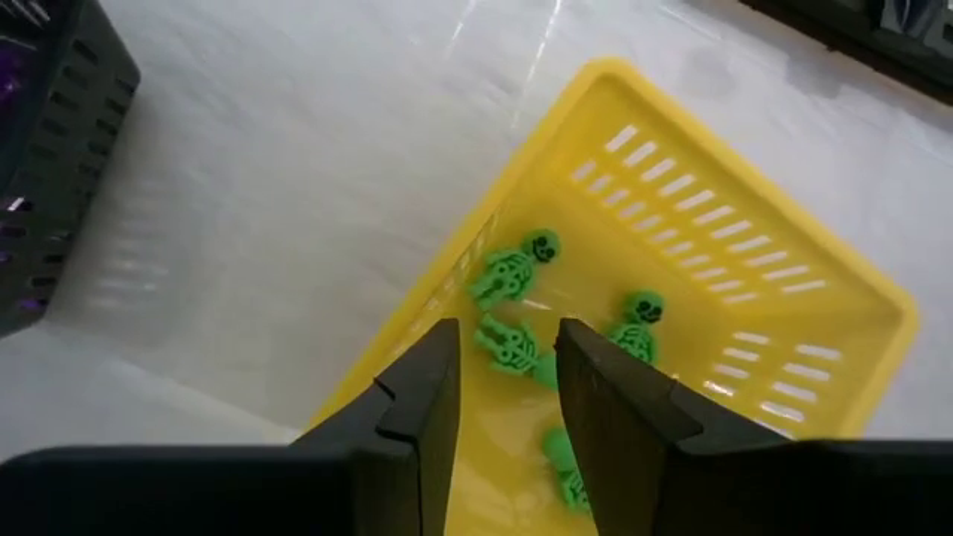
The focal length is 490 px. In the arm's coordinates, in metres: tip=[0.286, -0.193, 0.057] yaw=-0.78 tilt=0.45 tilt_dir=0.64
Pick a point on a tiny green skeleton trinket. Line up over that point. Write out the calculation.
Tiny green skeleton trinket: pixel (504, 283)
Where the gripper would land: (496, 332)
Offset right in the image ≈ 0.003 m
Offset up in the image ≈ 0.016 m
Image right, in the arm's axes = (cos(yaw), sin(yaw)) = (cos(-0.78), sin(-0.78)) = (0.711, -0.703)
Image up, in the arm's axes = (-sin(yaw), cos(yaw)) = (0.703, 0.711)
Move = offset right × image right + offset up × image up = 0.003 × (0.711, -0.703) + 0.016 × (0.703, 0.711) = (0.013, 0.009) m
New position = tip + move = (0.286, -0.193) + (0.013, 0.009) = (0.299, -0.184) m
Distance to move = √(0.013² + 0.009²) = 0.016 m
Lined up before moving (within 0.02 m)? 0.016 < 0.02, so yes
